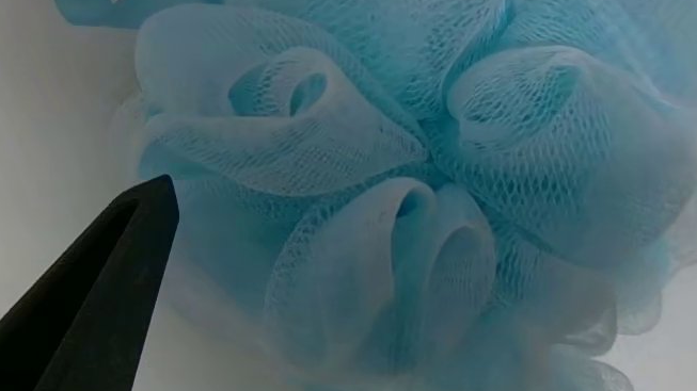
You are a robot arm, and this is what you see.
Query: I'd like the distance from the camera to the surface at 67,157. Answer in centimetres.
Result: Around 24.1 centimetres
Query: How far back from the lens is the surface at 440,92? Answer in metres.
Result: Around 0.135 metres
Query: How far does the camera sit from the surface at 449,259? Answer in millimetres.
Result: Around 130 millimetres
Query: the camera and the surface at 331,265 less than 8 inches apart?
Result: Yes
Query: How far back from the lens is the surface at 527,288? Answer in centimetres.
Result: Around 13.7 centimetres
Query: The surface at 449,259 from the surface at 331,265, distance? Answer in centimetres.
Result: Around 2.3 centimetres
